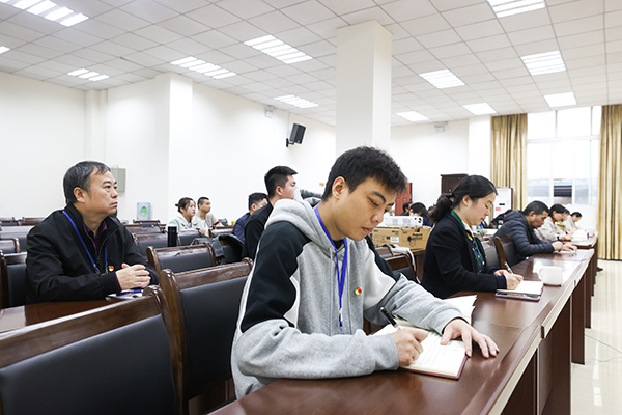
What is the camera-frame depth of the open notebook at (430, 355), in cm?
95.0
